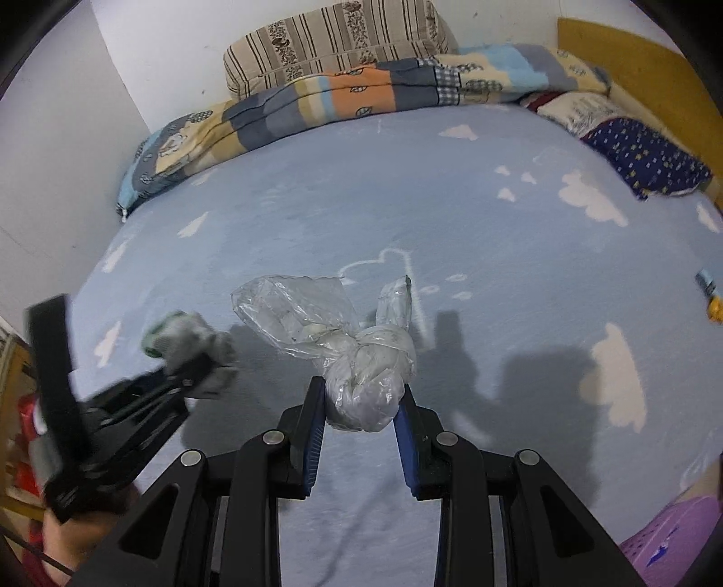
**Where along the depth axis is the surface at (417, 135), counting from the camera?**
19.5 inches, roughly.

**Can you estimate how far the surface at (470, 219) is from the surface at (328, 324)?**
It's about 10.2 inches.

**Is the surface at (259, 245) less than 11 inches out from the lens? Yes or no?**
no

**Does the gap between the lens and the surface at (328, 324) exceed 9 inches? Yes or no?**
no

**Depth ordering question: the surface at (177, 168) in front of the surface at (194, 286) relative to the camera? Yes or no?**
no

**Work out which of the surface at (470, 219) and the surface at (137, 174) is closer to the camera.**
Going with the surface at (470, 219).

